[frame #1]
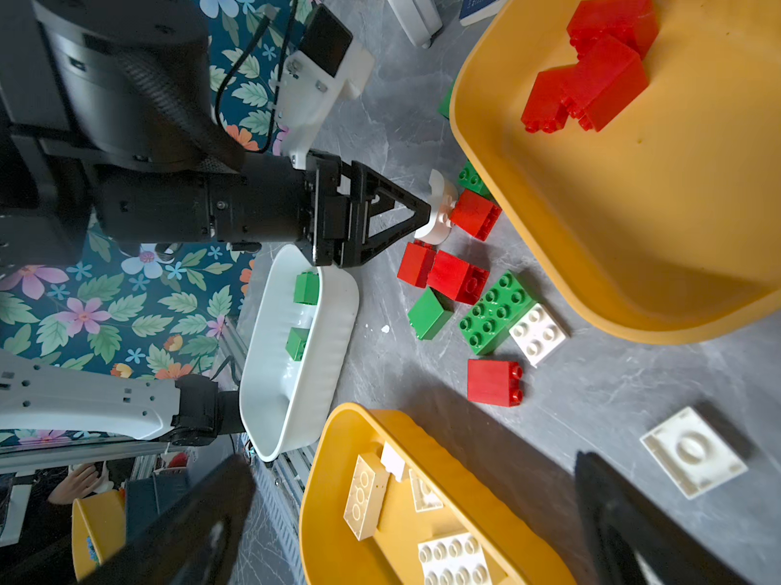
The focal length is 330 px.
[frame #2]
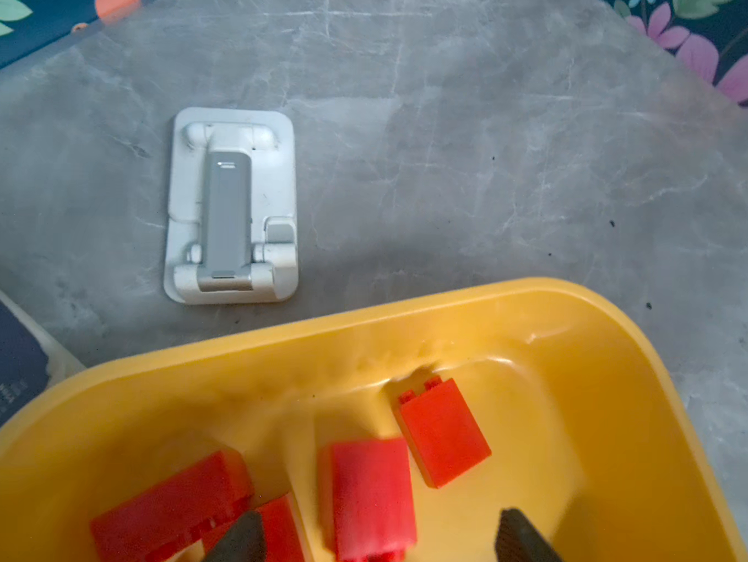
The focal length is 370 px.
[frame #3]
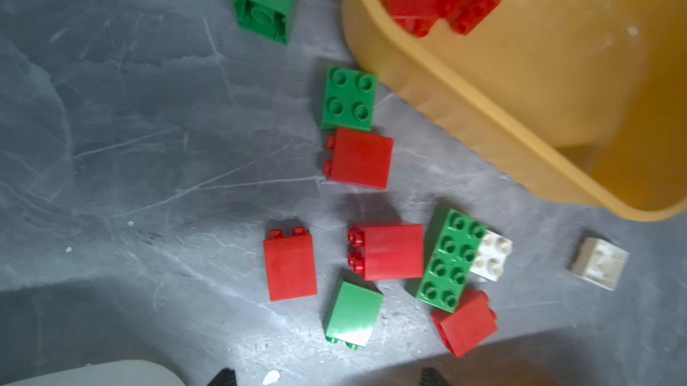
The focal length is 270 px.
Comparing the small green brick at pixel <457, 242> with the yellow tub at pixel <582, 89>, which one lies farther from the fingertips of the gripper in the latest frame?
The yellow tub

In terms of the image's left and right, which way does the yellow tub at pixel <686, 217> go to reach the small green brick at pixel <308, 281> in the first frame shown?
Left

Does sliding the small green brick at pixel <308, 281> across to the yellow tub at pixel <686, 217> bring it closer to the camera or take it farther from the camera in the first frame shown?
Closer

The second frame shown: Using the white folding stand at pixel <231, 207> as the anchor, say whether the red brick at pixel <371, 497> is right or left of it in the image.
Right

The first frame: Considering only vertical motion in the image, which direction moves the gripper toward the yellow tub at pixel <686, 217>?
Up

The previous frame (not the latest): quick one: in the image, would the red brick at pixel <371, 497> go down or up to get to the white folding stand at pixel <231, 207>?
Up

